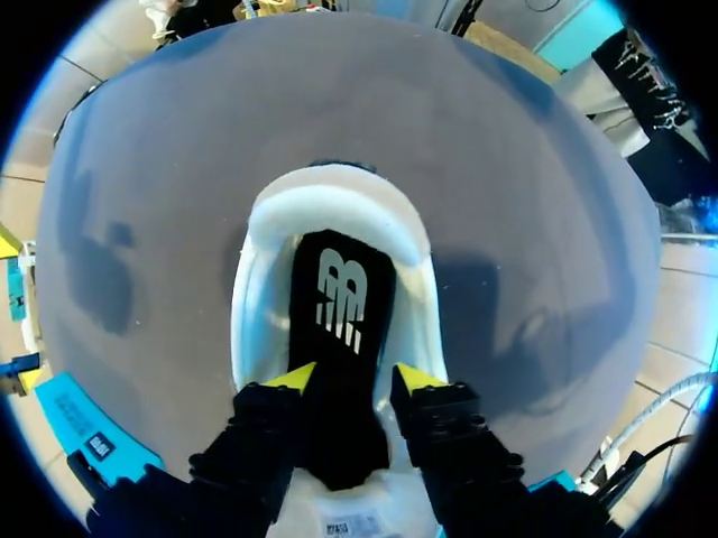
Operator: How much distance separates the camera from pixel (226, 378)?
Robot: 17.4 cm
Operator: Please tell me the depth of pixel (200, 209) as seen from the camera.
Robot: 16.3 cm
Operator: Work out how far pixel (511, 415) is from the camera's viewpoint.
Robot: 18.8 cm
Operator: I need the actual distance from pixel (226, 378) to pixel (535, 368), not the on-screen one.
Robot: 30.7 cm
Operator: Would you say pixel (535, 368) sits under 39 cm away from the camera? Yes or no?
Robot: yes
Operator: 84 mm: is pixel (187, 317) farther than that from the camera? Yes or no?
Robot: yes
